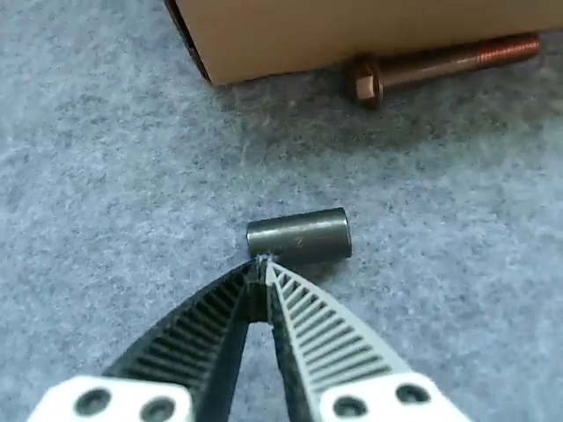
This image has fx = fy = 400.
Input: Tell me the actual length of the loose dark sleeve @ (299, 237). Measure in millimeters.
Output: 34 millimeters
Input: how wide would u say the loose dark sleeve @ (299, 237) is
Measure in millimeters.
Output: 16 millimeters
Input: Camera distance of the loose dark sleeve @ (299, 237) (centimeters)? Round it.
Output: 13 centimeters
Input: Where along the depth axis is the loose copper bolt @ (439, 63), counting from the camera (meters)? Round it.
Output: 0.15 meters
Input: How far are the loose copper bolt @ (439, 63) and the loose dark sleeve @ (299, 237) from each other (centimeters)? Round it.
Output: 9 centimeters
